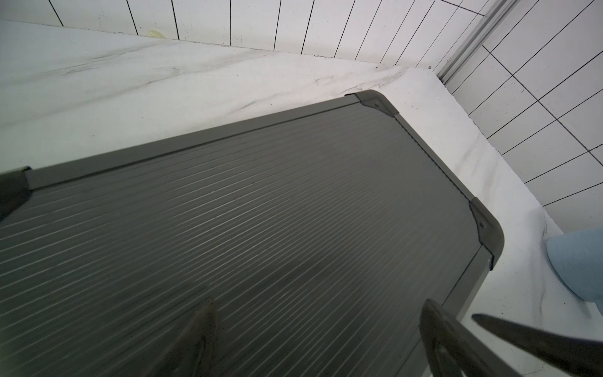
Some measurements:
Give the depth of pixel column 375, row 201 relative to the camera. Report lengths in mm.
I'd say 188 mm.
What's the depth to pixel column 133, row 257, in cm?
Close to 11.8 cm.
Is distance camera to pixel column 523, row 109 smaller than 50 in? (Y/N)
Y
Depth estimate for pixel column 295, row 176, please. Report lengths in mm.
I'd estimate 178 mm.
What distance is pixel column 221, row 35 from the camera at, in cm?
34.7 cm or so.
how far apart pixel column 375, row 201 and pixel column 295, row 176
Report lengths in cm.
Close to 7.4 cm.
